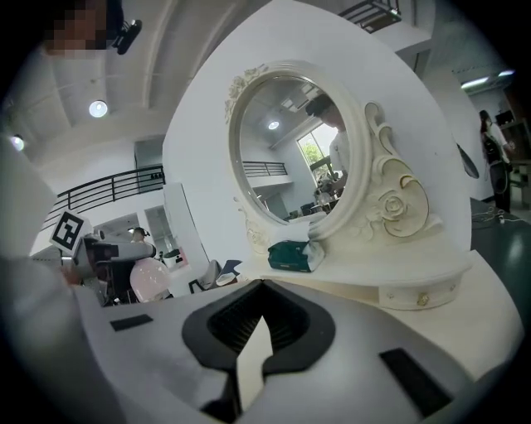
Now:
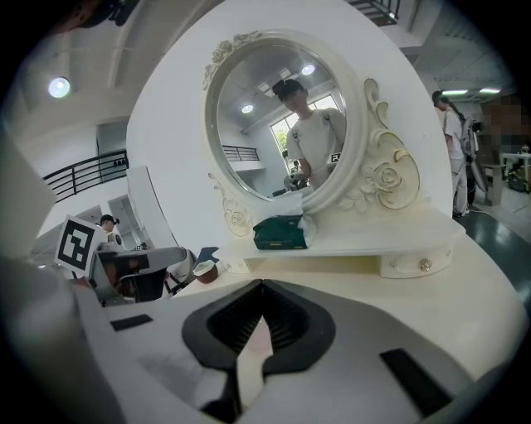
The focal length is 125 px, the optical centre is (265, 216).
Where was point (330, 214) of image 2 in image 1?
[338, 240]
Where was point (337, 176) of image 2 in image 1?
[342, 205]
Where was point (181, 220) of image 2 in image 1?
[210, 234]
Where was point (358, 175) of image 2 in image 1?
[363, 204]
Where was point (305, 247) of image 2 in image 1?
[309, 271]
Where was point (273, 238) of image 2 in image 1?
[283, 260]
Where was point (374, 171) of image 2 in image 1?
[379, 199]
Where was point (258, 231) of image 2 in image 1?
[272, 252]
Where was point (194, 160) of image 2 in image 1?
[222, 184]
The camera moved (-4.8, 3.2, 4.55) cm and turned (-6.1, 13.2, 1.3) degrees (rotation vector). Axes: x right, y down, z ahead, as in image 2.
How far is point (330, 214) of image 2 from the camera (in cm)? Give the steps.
In image 1: (338, 240)
Lens distortion: too large to triangulate
Depth ≈ 30.8 cm
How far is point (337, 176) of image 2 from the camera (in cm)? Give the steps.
In image 1: (342, 205)
Lens distortion: too large to triangulate
Depth ≈ 26.2 cm
